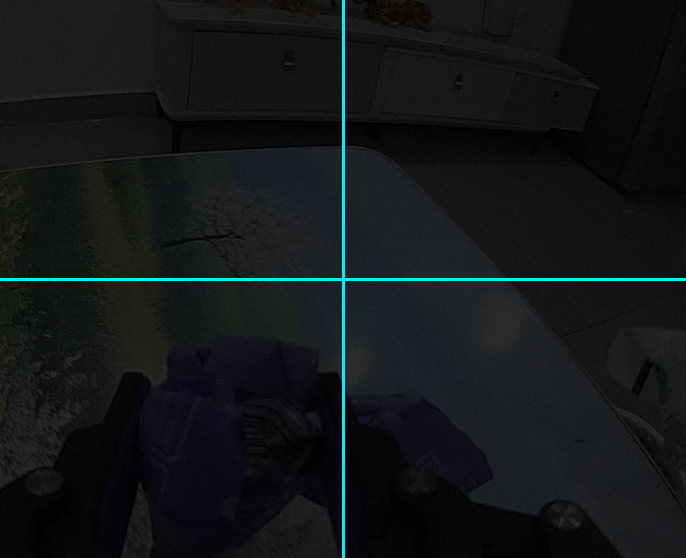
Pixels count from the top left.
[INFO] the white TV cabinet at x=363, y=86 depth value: 1.494 metres
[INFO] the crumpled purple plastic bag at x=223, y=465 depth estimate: 0.087 metres
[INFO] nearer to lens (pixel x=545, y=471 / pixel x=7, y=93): pixel x=545, y=471
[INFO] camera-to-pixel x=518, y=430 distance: 0.290 metres
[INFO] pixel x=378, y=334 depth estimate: 0.325 metres
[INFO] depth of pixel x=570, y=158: 2.199 metres
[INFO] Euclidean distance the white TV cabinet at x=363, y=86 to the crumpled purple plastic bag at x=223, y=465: 1.544 metres
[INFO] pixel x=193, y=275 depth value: 0.325 metres
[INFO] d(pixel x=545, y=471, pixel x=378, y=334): 0.138 metres
